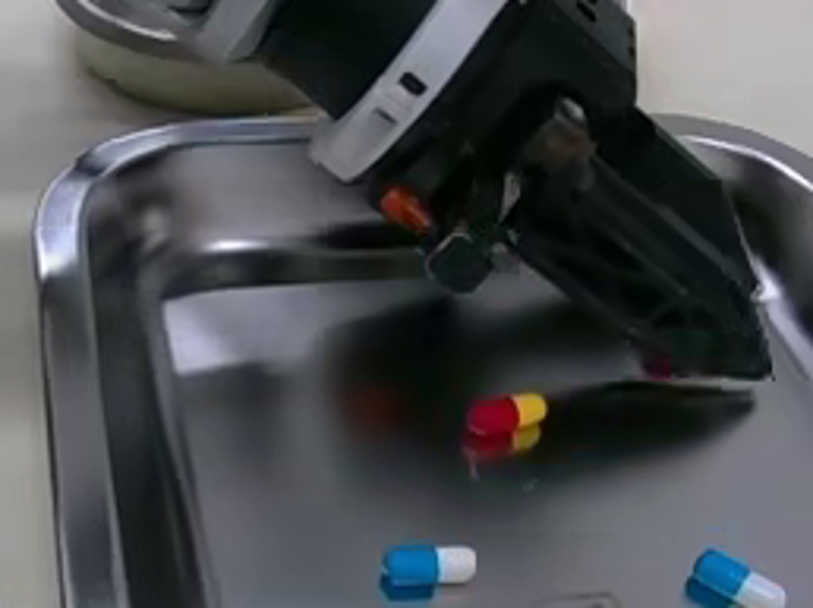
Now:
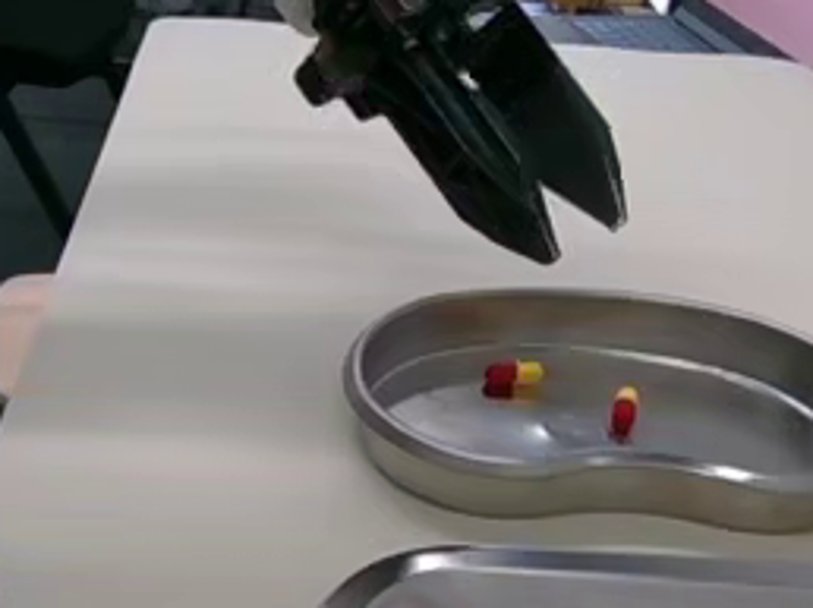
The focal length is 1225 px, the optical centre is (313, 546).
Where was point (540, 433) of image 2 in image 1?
hidden
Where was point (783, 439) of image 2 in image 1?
hidden
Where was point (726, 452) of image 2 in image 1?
hidden
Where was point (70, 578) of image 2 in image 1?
out of view
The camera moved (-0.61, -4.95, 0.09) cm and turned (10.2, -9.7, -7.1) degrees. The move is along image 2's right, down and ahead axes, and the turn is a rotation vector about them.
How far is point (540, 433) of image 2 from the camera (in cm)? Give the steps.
Same point in image 1: hidden, so can't triangulate
Depth by eye ≈ 39.7 cm
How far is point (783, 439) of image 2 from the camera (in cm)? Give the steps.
Same point in image 1: hidden, so can't triangulate
Depth by eye ≈ 39.9 cm
